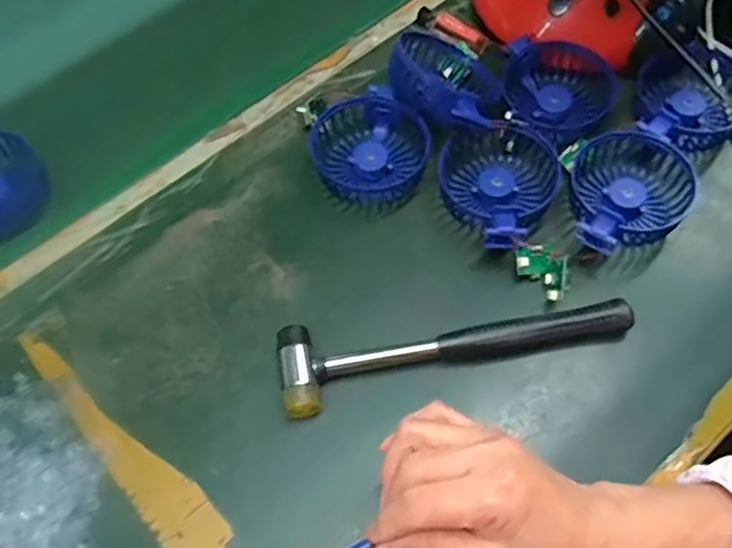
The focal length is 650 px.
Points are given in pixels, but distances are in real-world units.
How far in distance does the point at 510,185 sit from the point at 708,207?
0.16 meters

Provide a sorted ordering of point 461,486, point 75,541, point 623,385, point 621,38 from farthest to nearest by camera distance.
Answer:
point 621,38, point 623,385, point 75,541, point 461,486

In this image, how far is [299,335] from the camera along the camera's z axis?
441 millimetres

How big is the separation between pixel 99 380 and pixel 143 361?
3.1 centimetres

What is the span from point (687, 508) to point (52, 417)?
0.39m

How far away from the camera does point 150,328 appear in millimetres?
469

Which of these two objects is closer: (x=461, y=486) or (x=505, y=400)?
(x=461, y=486)

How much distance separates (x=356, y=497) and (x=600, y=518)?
0.522 ft

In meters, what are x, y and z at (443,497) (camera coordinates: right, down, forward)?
(0.036, 0.103, 0.286)

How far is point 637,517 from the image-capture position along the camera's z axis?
30.7 centimetres

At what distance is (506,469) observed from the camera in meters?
0.28

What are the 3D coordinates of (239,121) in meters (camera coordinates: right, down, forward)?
(-0.105, -0.124, 0.562)

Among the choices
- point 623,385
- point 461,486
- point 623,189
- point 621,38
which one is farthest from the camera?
point 621,38

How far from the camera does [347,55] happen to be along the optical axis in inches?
23.33

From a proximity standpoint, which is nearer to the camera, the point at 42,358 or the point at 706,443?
the point at 706,443

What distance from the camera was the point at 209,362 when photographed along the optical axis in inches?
17.77

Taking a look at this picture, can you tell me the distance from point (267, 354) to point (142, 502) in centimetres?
12.5

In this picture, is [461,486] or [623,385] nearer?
[461,486]

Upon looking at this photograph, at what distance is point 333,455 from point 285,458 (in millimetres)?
31

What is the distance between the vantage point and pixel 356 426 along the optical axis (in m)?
0.42

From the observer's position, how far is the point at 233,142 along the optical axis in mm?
542

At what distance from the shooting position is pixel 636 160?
1.678 feet

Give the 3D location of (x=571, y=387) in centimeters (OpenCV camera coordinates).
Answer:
(13.9, 7.8, 42.5)
